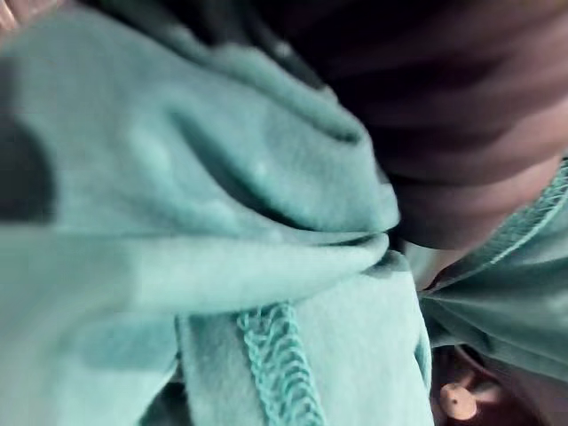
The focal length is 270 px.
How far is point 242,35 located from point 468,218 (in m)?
0.069

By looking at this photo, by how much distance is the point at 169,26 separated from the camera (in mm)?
43

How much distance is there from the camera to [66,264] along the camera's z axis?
35mm

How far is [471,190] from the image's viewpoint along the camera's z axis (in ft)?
0.220

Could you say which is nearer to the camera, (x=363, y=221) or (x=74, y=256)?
(x=74, y=256)

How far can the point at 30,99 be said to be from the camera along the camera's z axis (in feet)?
0.133

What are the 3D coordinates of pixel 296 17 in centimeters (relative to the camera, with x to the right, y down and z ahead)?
(0.1, -3.6, 4.7)

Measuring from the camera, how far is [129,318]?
0.129 feet

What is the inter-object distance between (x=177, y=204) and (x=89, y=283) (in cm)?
1.6

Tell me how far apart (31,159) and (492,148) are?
0.261 ft

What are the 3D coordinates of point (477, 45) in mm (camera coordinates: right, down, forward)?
(30, -28, 43)

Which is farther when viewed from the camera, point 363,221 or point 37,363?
point 363,221

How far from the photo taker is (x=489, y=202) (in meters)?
0.066

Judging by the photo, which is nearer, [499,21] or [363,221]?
[499,21]

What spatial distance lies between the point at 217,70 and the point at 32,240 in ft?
0.126

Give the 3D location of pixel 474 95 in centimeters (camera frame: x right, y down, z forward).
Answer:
(3.5, -2.4, 5.1)

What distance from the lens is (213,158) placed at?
0.165 ft

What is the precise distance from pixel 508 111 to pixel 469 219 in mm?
30

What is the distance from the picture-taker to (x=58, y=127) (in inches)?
1.61

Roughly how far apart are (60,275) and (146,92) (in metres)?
0.031

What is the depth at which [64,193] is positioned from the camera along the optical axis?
3.9 cm
